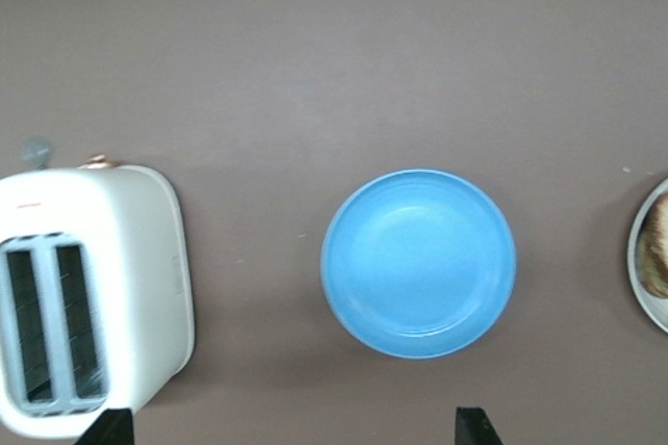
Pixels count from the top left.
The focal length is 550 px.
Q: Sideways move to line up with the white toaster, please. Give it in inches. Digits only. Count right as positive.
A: -8.1
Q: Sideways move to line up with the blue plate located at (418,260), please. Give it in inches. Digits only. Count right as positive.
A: 4.1
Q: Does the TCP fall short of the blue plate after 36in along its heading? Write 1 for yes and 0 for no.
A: 0
